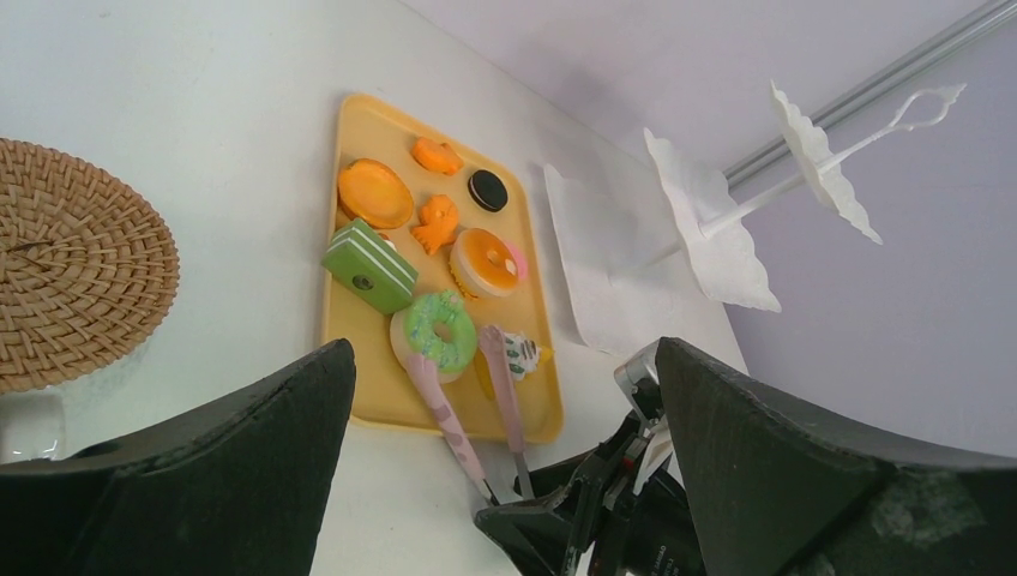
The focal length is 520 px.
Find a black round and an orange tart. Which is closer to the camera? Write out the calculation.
Black round: at (487, 189), depth ≈ 53.8 cm
Orange tart: at (374, 192), depth ≈ 40.6 cm
Comparison: 40.6 < 53.8
Answer: orange tart
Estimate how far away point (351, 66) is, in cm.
49.6
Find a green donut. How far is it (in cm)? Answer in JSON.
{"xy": [438, 330], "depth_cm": 38.3}
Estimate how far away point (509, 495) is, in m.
0.390
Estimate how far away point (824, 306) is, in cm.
80.7
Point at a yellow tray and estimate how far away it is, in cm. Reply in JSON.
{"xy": [381, 378], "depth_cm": 36.0}
